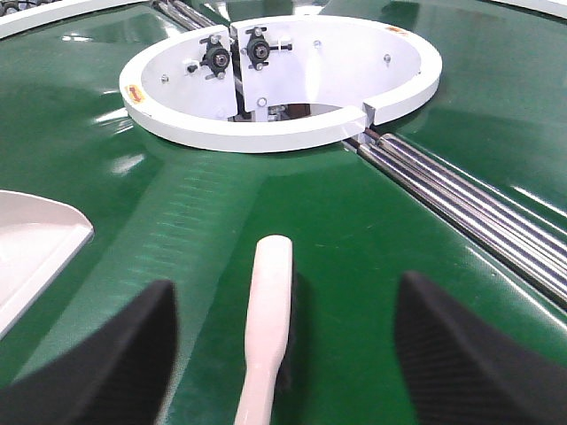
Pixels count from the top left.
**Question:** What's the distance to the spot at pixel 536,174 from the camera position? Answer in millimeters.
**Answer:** 622 millimeters

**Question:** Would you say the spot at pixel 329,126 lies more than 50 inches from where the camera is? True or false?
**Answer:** false

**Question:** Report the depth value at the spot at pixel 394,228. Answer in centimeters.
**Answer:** 53.8 centimeters

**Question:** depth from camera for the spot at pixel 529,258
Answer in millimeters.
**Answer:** 494 millimeters

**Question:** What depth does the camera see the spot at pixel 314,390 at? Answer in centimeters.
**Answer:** 38.0 centimeters

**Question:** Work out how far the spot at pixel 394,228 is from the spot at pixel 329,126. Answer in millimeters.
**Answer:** 215 millimeters

